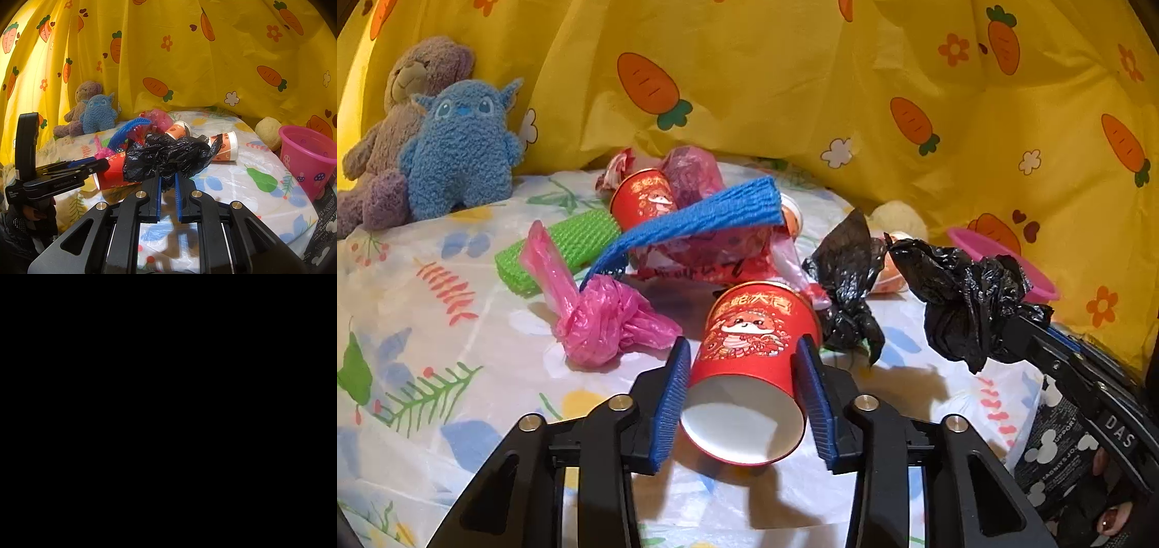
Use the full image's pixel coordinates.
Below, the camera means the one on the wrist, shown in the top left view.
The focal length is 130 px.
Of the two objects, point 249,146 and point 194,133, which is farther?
point 194,133

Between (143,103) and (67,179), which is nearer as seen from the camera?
(67,179)

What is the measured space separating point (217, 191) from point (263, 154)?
0.19 m

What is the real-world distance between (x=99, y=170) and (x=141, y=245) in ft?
0.42

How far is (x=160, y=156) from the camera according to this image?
0.13 meters

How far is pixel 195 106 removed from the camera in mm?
574

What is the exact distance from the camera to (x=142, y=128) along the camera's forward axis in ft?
0.90

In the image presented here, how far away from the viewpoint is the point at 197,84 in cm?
48.3

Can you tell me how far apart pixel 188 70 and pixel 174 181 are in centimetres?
48.1

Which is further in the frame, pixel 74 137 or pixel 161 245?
pixel 74 137

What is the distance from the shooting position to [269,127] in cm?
38.7

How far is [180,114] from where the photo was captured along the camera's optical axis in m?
0.58

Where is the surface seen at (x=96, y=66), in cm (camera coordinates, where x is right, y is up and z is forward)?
(-44.1, 44.9, 63.3)

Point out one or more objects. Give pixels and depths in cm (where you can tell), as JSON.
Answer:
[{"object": "crumpled black plastic bag", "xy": [168, 156], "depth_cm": 12.4}, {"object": "pink bucket", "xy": [307, 158]}, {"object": "beige ball", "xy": [267, 132], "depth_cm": 38.9}]

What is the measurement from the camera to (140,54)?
522 millimetres

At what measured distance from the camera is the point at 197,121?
1.717ft

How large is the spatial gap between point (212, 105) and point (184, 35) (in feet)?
1.06

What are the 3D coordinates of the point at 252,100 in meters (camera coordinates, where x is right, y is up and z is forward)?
(0.368, 0.162, 0.462)
